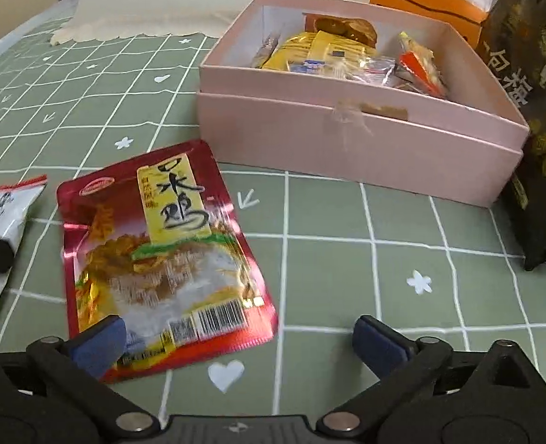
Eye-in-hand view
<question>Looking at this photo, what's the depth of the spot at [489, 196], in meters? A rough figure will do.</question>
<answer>0.20m.</answer>
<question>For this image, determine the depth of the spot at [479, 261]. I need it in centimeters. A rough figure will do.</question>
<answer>18cm from the camera.</answer>
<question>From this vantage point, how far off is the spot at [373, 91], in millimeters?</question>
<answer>Depth: 169mm.</answer>
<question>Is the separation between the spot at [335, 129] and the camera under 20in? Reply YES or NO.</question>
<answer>YES</answer>
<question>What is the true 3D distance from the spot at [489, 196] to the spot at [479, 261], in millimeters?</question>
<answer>Roughly 49mm.</answer>
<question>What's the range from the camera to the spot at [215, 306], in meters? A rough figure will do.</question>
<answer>Its depth is about 0.15m.</answer>
